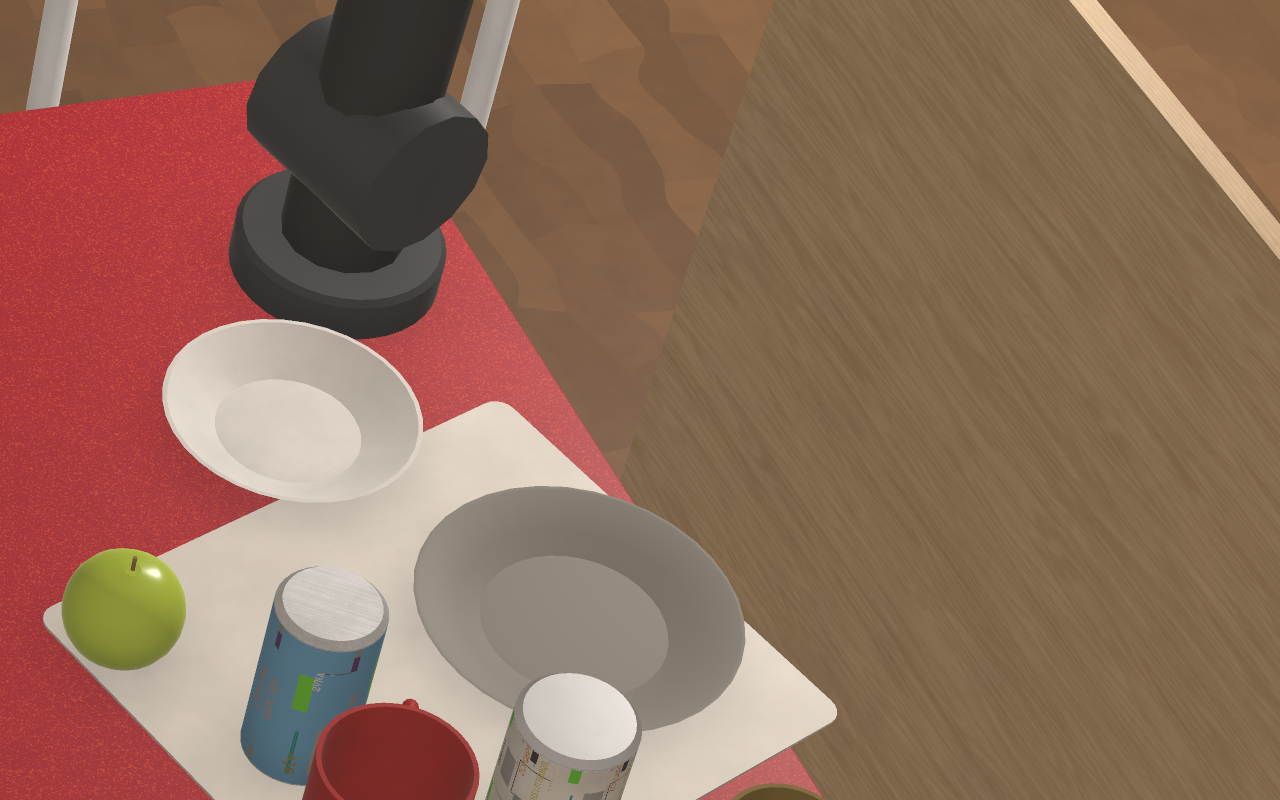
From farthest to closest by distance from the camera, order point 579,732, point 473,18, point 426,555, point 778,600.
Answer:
point 473,18
point 778,600
point 426,555
point 579,732

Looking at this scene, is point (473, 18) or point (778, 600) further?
point (473, 18)

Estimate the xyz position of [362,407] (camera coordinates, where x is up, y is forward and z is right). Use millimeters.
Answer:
(-5, 2716, -176)

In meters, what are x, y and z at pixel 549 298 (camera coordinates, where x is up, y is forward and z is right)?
(0.091, 3.828, -0.081)

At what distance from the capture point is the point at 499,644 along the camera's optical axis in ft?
8.517

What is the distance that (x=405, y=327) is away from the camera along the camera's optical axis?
2788 mm

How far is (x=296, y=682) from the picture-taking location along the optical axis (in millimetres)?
2421

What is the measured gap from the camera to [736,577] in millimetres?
3340

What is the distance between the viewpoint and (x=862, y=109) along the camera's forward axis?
3.073 metres

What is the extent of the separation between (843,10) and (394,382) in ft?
1.759

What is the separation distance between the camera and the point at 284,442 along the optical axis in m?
2.682

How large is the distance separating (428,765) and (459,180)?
0.479m

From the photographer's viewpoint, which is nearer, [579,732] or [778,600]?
[579,732]

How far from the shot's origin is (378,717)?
7.848 ft

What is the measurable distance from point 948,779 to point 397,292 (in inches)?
24.40

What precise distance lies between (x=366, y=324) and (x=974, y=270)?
46.3 centimetres

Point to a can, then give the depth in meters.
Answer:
(311,667), 2.410 meters

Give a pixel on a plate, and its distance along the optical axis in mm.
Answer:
(579, 600), 2640 mm

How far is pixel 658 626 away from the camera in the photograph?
263.9 centimetres
